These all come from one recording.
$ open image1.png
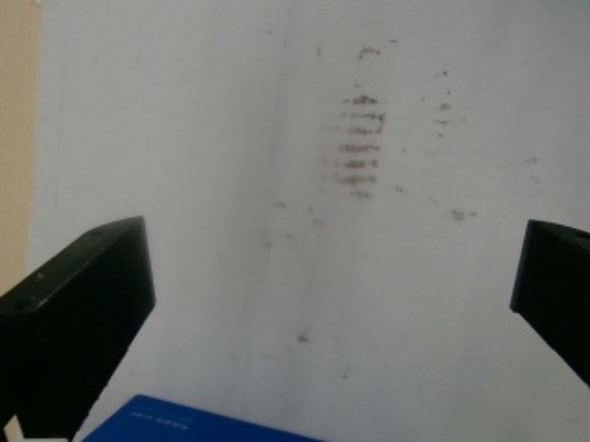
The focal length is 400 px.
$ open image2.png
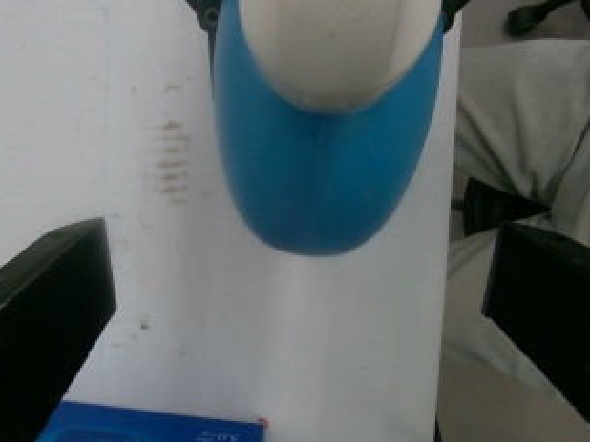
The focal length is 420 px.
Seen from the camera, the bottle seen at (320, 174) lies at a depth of 91 mm.
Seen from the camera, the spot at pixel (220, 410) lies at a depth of 362 mm.
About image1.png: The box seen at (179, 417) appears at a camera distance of 312 mm.
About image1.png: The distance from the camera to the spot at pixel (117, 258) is 82 mm.
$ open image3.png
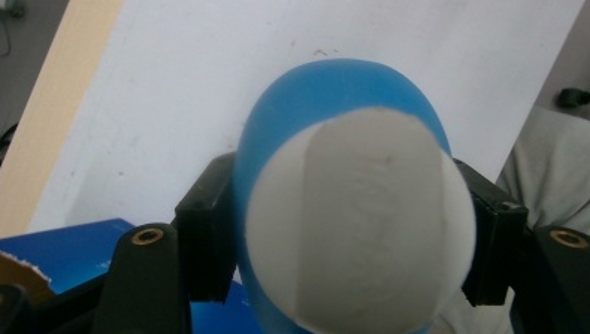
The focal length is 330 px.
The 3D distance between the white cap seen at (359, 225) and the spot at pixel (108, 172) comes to 437 mm.
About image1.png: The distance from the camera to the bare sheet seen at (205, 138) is 303 mm.
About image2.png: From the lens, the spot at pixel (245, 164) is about 96 mm away.
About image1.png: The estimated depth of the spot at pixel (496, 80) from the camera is 266 mm.
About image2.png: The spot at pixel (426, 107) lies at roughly 93 mm from the camera.
